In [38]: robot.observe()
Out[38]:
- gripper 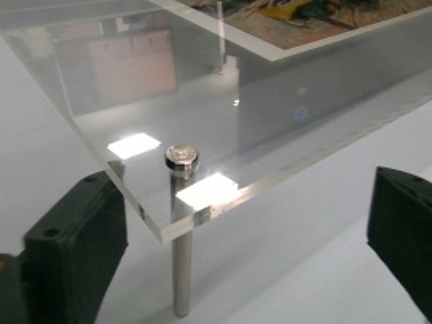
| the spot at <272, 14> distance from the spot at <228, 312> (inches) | 5.7 |
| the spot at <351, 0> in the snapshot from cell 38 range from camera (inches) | 8.4 |
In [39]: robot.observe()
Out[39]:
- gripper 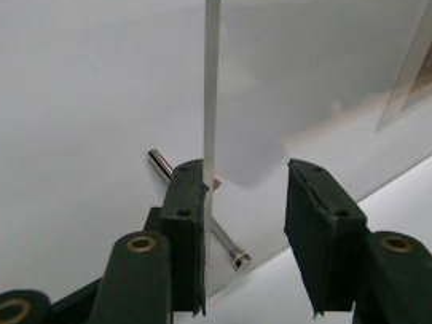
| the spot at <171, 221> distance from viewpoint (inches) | 3.0 |
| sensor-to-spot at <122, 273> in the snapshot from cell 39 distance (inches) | 2.4 |
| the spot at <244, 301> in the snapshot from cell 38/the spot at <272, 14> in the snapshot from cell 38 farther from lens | spot at <272, 14> in the snapshot from cell 38 |
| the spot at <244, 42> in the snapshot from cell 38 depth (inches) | 5.9 |
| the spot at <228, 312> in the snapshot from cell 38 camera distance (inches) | 4.9 |
